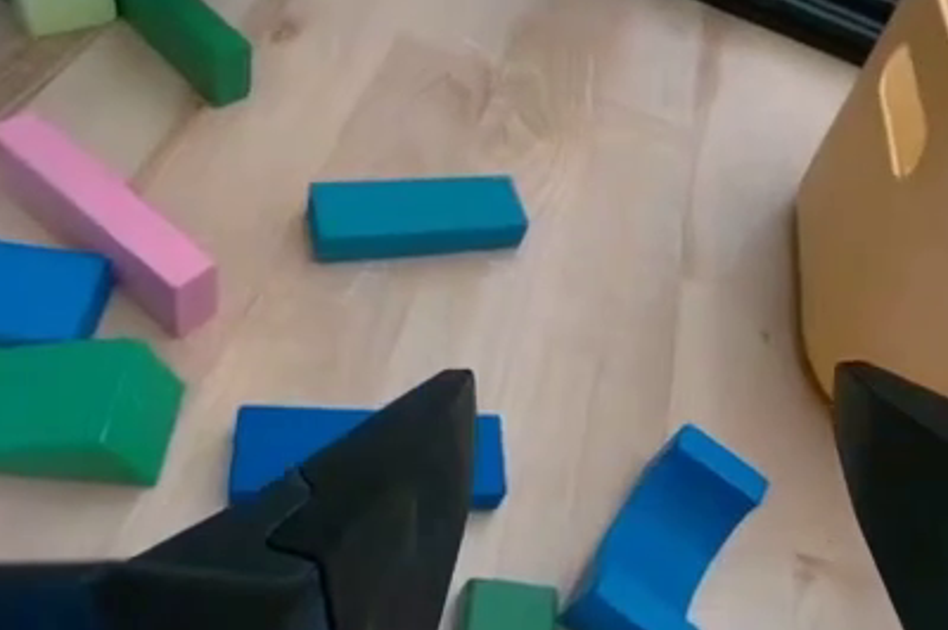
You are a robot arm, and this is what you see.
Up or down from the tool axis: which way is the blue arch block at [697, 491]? Move down.
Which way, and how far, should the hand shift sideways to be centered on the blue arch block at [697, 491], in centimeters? 2.5 cm right, approximately.
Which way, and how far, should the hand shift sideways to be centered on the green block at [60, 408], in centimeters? 13.2 cm left, approximately.
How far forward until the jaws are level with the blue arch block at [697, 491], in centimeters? Something like 8.7 cm.
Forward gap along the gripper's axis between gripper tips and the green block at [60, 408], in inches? Still 2.4 in.
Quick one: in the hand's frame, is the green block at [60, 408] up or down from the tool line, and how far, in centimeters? You'd move 4.0 cm down.
